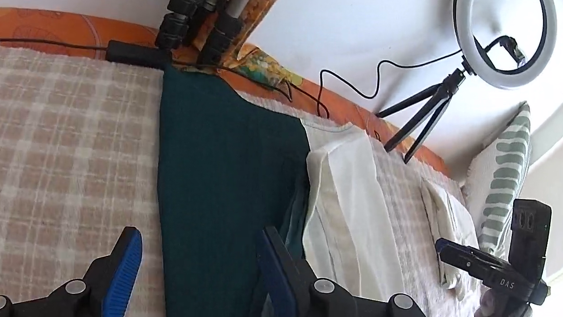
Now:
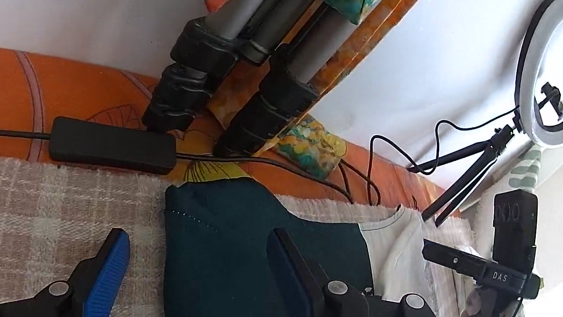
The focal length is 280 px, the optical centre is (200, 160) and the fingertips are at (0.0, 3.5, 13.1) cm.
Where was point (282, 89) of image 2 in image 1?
[224, 22]
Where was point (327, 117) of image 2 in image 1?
[280, 56]
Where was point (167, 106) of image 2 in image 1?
[167, 34]
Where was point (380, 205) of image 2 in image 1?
[329, 119]
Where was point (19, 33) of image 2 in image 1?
[83, 3]
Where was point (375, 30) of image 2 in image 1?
out of view
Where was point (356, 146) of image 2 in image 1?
[310, 82]
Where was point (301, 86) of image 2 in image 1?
[234, 19]
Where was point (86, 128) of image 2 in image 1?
[125, 45]
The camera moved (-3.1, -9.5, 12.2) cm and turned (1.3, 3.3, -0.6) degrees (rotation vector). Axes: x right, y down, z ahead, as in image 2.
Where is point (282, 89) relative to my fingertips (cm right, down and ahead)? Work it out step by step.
Same point in image 1: (224, 22)
Lens distortion: large, but it mostly cancels out here
Without the rotation = (224, 22) rotated by (-1.3, -3.3, 0.6) degrees = (209, 30)
Parallax in x = 209 - 282 = -73 px
Pixels from centre = 209 - 200 = 9 px
Depth = (focal length * move right - pixels from centre * move ahead) / parallax = (280 * (-3.1) - 9 * 12.2) / (-73) = (-868 - 109.8) / (-73) = -977.8 / (-73) = 13.4 cm
Right of the camera ≈ 4.1 cm
Down from the camera ≈ -3.6 cm
Offset = (right, down, depth) - fingertips = (4.1, -3.6, 13.4) - (0.0, 3.5, 13.1) = (4.1, -7.1, 0.3) cm
Would the fingertips close on that exact spot? no
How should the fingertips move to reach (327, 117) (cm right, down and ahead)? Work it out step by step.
Same point in image 1: (280, 56)
Lens distortion: large, but it mostly cancels out here
Without the rotation = (280, 56) rotated by (-1.3, -3.3, 0.6) degrees = (263, 65)
Parallax in x = 263 - 327 = -64 px
Pixels from centre = 263 - 200 = 63 px
Depth = (focal length * move right - pixels from centre * move ahead) / parallax = (280 * (-3.1) - 63 * 12.2) / (-64) = (-868 - 768.6) / (-64) = -1636.6 / (-64) = 25.6 cm
Right of the camera ≈ 12.6 cm
Down from the camera ≈ -4.3 cm
Offset = (right, down, depth) - fingertips = (12.6, -4.3, 25.6) - (0.0, 3.5, 13.1) = (12.6, -7.8, 12.5) cm
Would the fingertips close on that exact spot? no
